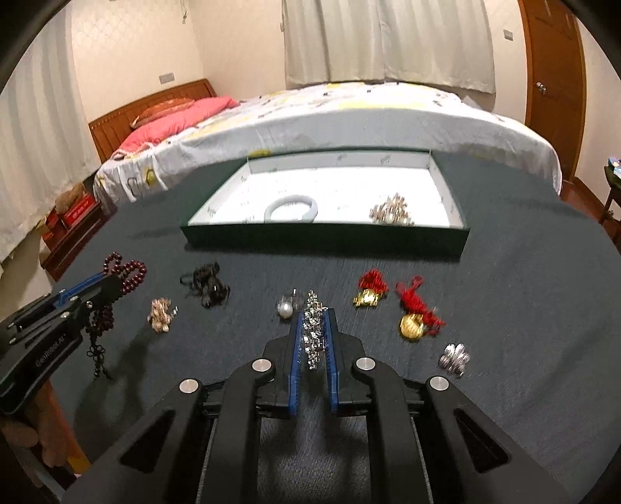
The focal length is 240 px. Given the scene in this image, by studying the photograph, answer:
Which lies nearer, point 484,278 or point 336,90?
point 484,278

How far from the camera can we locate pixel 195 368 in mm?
166

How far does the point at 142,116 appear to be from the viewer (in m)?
1.037

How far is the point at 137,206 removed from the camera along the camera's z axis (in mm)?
469

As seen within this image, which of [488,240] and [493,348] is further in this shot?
[488,240]

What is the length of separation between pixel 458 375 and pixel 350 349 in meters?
0.106

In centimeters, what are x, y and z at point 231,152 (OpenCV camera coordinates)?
(-24.5, -32.0, 62.7)

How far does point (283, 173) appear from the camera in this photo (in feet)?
1.305

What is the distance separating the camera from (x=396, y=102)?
1.689 ft

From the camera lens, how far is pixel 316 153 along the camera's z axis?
0.375 meters

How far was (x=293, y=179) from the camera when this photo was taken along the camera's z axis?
14.69 inches

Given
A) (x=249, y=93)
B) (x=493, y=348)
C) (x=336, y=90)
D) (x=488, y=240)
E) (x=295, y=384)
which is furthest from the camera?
(x=249, y=93)

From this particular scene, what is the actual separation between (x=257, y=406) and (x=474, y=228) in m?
0.276

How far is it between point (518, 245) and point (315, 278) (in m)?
0.237

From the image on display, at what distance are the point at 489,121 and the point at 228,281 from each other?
24.45 inches

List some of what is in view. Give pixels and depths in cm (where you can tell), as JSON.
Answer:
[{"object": "bed", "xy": [330, 128], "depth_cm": 51.6}, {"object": "pale bangle", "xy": [291, 207]}, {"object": "red beads", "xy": [130, 271]}, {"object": "beige brooch", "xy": [161, 314], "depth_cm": 20.8}, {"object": "black hair tie", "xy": [208, 289]}, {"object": "silver brooch", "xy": [454, 359], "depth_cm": 13.2}]

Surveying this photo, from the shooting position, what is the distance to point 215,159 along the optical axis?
65.3 centimetres

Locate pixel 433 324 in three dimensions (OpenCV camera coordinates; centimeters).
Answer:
(8.8, 4.7, 15.5)
